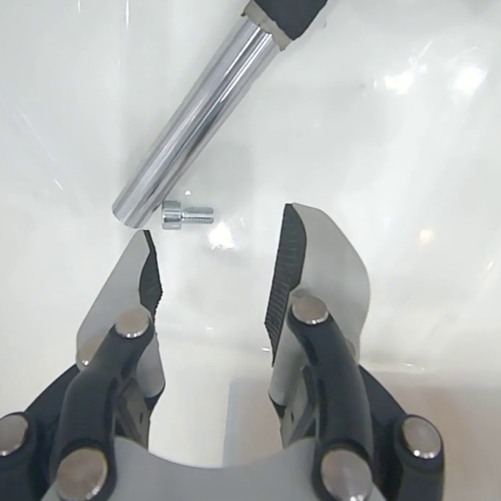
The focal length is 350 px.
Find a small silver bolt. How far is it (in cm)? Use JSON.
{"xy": [173, 213], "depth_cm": 16.1}
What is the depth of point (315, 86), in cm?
12.9
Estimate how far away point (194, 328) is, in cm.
20.0
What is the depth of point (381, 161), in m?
0.141
